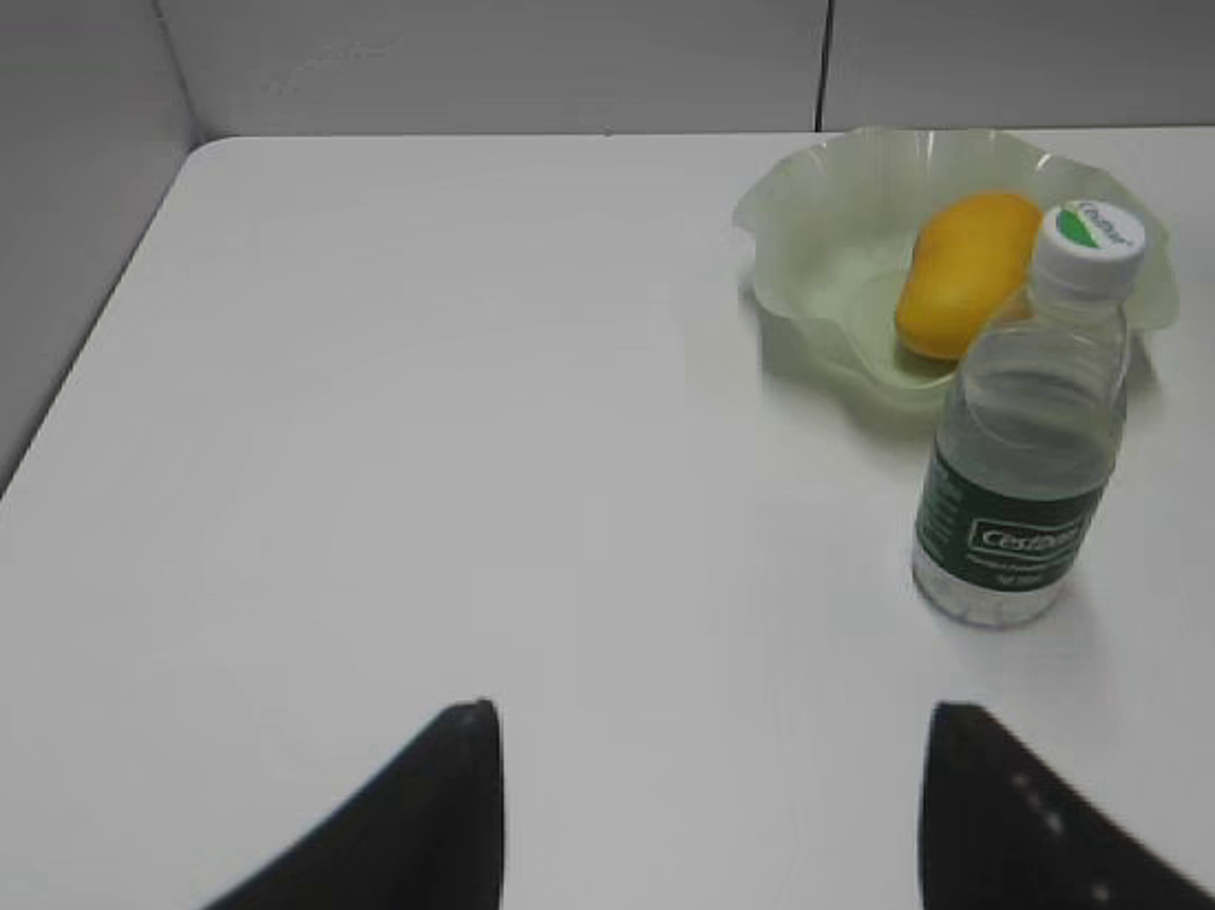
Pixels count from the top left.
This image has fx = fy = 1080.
- I need the width of the bottle at (x=1034, y=403).
(1) 6 centimetres (2) 3 centimetres
- 1
- Depth reading at the pale green plate at (x=833, y=219)?
(1) 59 centimetres (2) 24 centimetres (3) 94 centimetres (4) 37 centimetres
- 1
- Range to the bottle at (x=1034, y=403)?
(1) 21 centimetres (2) 36 centimetres
- 2
